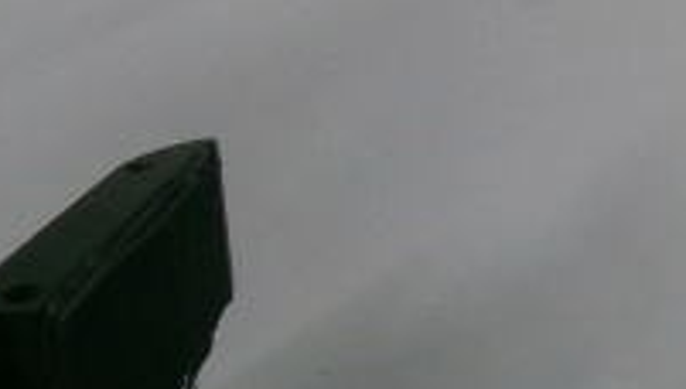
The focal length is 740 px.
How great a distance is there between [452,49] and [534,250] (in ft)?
0.173

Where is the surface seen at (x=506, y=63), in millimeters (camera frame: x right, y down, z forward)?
(37, -30, 163)

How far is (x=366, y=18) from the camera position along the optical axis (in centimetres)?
17.3

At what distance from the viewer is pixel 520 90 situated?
0.159 meters

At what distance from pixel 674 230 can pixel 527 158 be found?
0.033m

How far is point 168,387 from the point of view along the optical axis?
0.085 m

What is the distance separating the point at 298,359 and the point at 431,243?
0.106 feet

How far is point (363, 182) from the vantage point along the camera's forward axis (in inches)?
5.97

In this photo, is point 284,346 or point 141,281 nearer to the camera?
point 141,281

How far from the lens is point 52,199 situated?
15.7 centimetres

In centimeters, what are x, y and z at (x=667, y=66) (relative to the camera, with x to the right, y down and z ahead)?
(7.4, -2.9, 15.9)

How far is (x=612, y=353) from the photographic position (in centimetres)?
13.0

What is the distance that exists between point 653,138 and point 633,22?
33 millimetres

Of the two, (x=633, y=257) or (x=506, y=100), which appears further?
(x=506, y=100)

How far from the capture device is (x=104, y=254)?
0.074m

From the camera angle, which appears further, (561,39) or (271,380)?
(561,39)

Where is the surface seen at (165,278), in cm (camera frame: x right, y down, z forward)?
(-1.8, 0.9, 8.3)

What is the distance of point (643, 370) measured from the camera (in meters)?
0.127

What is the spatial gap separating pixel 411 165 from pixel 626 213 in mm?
45

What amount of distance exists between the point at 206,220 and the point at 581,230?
8.0 centimetres

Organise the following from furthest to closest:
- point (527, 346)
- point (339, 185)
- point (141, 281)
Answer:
1. point (339, 185)
2. point (527, 346)
3. point (141, 281)

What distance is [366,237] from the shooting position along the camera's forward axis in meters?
0.146

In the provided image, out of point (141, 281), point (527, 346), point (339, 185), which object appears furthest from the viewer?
point (339, 185)
